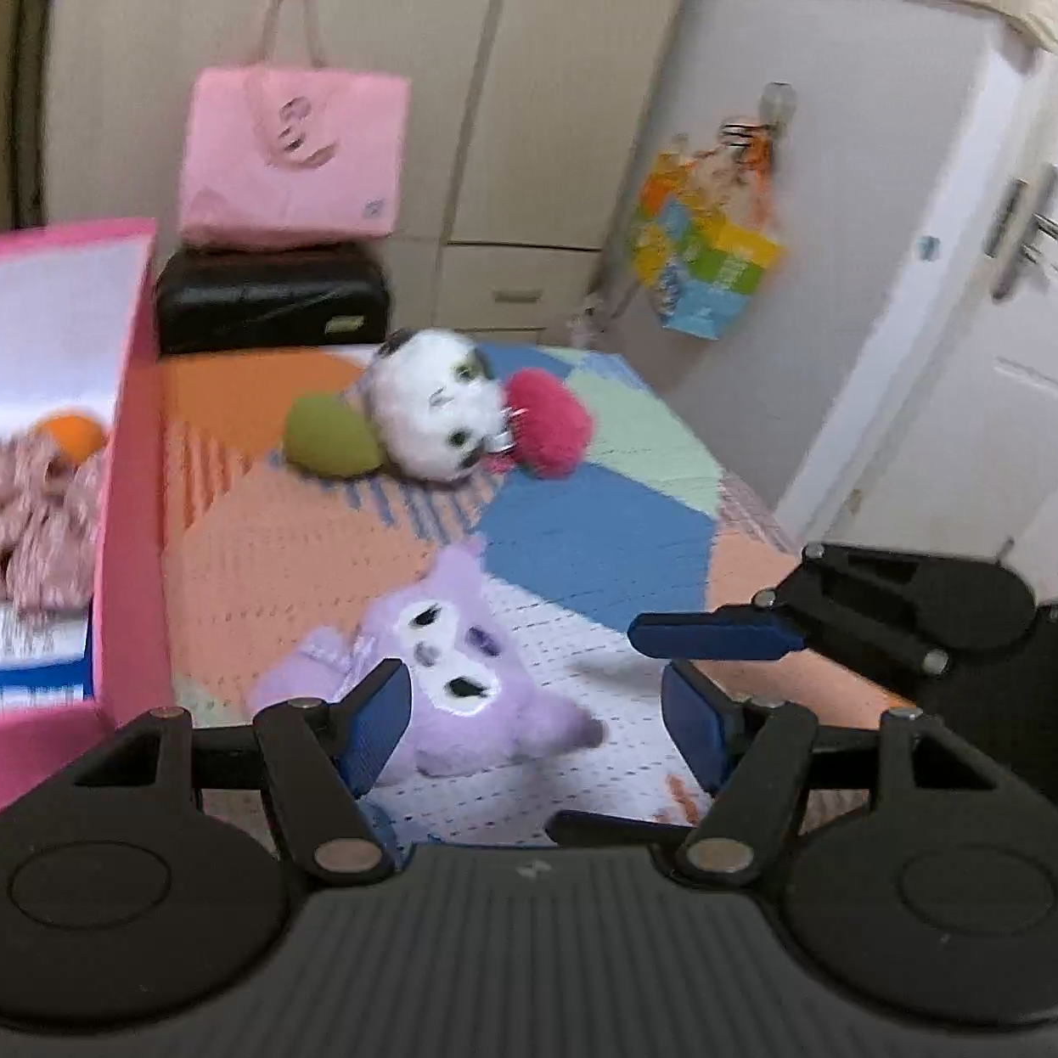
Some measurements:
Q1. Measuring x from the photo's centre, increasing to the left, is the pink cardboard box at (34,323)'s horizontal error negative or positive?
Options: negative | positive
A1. positive

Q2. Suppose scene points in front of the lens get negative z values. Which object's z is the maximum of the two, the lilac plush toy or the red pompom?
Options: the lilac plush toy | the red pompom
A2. the lilac plush toy

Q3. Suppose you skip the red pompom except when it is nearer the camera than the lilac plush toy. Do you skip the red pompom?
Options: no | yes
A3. yes

